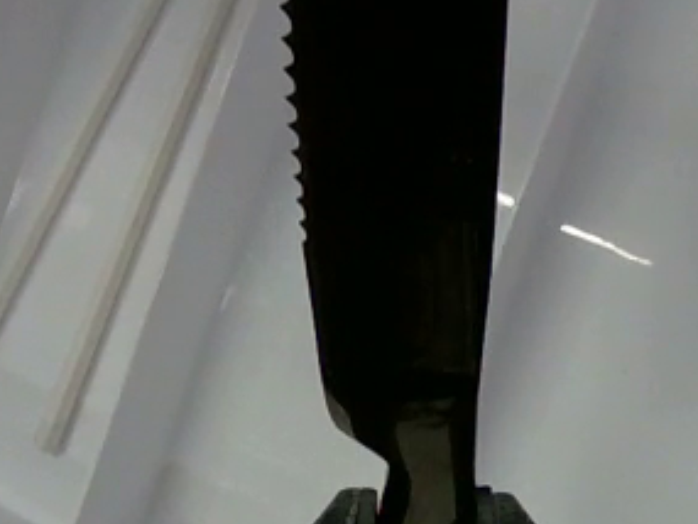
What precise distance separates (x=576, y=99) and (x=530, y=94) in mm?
12

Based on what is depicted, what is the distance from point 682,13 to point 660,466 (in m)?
0.115

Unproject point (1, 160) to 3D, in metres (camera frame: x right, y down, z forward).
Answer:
(-0.105, -0.030, 0.306)

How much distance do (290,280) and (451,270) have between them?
0.564 feet

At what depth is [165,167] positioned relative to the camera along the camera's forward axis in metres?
0.296

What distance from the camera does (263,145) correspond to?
0.284 m

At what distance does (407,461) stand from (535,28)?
16.8 cm

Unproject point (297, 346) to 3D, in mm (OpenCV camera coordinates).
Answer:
(-14, 24, 273)

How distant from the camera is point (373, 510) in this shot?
129mm

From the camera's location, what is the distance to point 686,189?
241 mm

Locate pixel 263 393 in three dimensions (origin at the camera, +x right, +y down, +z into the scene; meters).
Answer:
(-0.024, 0.038, 0.275)

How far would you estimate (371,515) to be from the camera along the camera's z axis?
0.418ft

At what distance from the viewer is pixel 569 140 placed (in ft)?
0.829

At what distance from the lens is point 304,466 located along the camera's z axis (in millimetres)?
268

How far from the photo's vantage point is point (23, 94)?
30.5 cm

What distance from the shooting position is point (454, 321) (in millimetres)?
110
